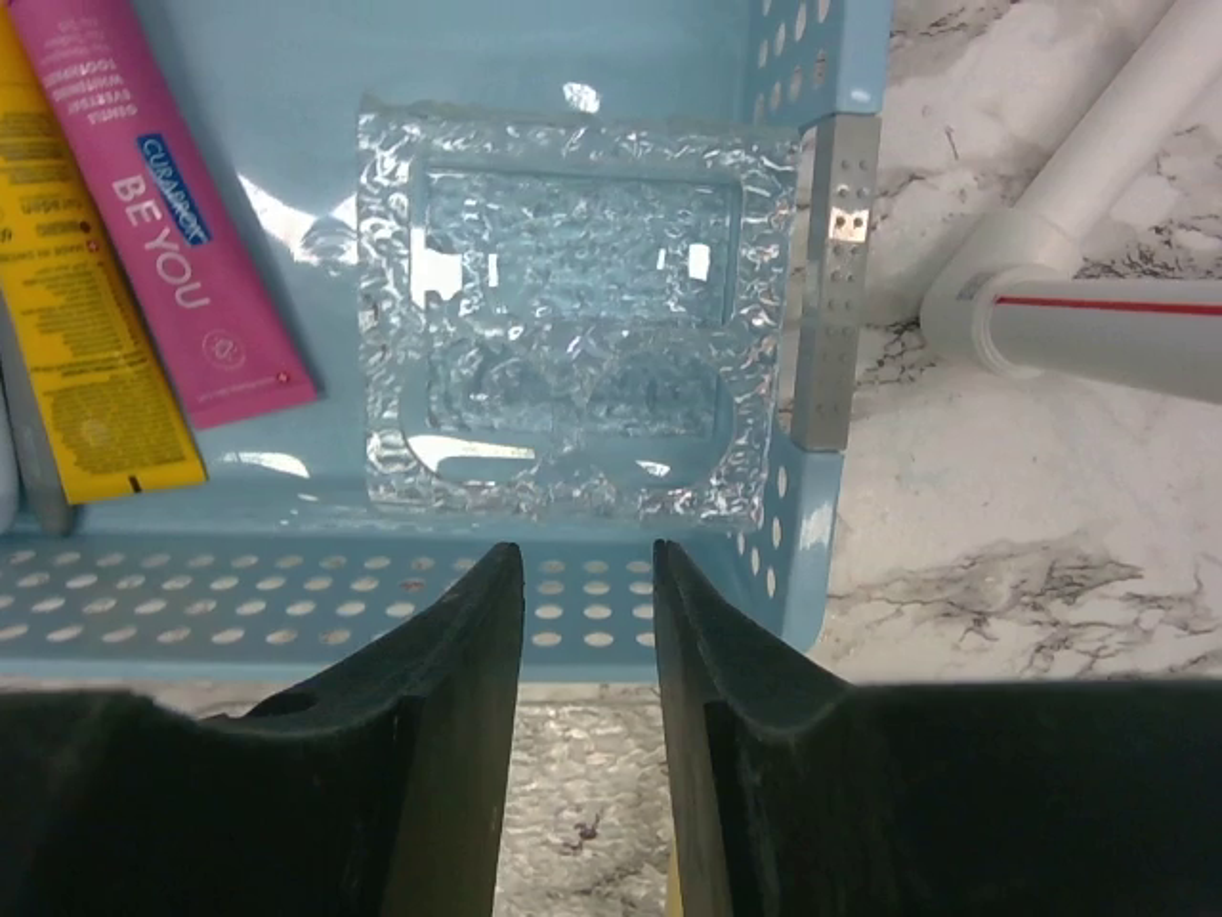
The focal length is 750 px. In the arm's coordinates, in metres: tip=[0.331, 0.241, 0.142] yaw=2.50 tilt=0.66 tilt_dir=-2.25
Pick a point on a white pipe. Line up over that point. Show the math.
White pipe: at (1127, 333)
Where the gripper would land: (589, 506)
Gap right in the picture ≈ 0.120 m
Gap up in the picture ≈ 0.042 m
Picture right, in the arm's axes = (cos(yaw), sin(yaw)) = (cos(2.50), sin(2.50)) = (-0.801, 0.598)
Picture up, in the arm's axes = (-sin(yaw), cos(yaw)) = (-0.598, -0.801)
Move = gap right * picture right + gap up * picture up = 0.120 * (-0.801, 0.598) + 0.042 * (-0.598, -0.801) = (-0.121, 0.038) m
New position = tip + move = (0.331, 0.241) + (-0.121, 0.038) = (0.210, 0.279) m
Distance to move = sqrt((-0.121)^2 + 0.038^2) = 0.127 m
Lined up before moving (within 0.02 m)? 0.127 >= 0.02, so no
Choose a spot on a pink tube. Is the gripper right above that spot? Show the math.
Pink tube: at (235, 367)
Where the gripper would land: (589, 506)
Gap right in the picture ≈ -0.118 m
Gap up in the picture ≈ 0.032 m
Picture right, in the arm's axes = (cos(yaw), sin(yaw)) = (cos(2.50), sin(2.50)) = (-0.801, 0.598)
Picture up, in the arm's axes = (-sin(yaw), cos(yaw)) = (-0.598, -0.801)
Move = gap right * picture right + gap up * picture up = -0.118 * (-0.801, 0.598) + 0.032 * (-0.598, -0.801) = (0.075, -0.096) m
New position = tip + move = (0.331, 0.241) + (0.075, -0.096) = (0.406, 0.145) m
Distance to move = sqrt(0.075^2 + (-0.096)^2) = 0.122 m
Lined up (within 0.02 m)? 0.122 >= 0.02, so no
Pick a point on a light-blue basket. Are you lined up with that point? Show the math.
Light-blue basket: at (243, 574)
Where the gripper would land: (589, 506)
Gap right in the picture ≈ -0.114 m
Gap up in the picture ≈ -0.034 m
Picture right, in the arm's axes = (cos(yaw), sin(yaw)) = (cos(2.50), sin(2.50)) = (-0.801, 0.598)
Picture up, in the arm's axes = (-sin(yaw), cos(yaw)) = (-0.598, -0.801)
Move = gap right * picture right + gap up * picture up = -0.114 * (-0.801, 0.598) + (-0.034) * (-0.598, -0.801) = (0.112, -0.041) m
New position = tip + move = (0.331, 0.241) + (0.112, -0.041) = (0.443, 0.200) m
Distance to move = sqrt(0.112^2 + (-0.041)^2) = 0.119 m
Lined up (within 0.02 m)? 0.119 >= 0.02, so no
